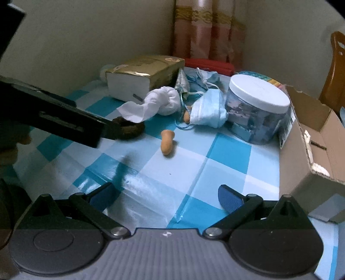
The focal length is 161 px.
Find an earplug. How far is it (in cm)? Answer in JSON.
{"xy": [167, 142], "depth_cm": 19.0}
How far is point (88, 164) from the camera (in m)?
0.175
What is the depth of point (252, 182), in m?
0.166
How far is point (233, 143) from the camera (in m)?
0.210
